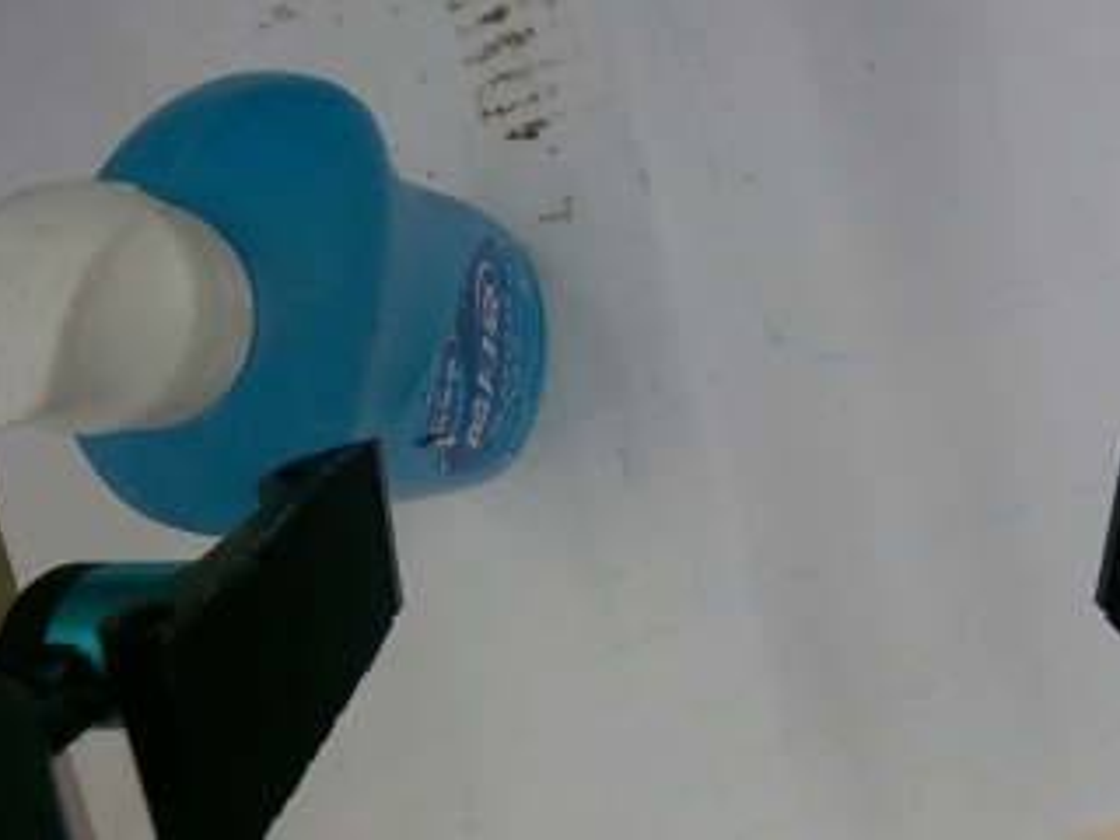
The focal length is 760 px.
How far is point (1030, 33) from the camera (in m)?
0.278
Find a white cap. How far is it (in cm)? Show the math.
Position in the image: (89, 313)
Opposite edges: (87, 183), (87, 432)
Span in the image = 432 - 183 = 249 px
True span ~ 3.1 cm
Depth = focal length * true span / span in the image = 760 * 3.1 / 249 = 9.5 cm
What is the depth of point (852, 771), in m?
0.283
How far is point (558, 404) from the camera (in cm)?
28.2
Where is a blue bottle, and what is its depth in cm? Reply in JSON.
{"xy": [393, 341], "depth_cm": 14.1}
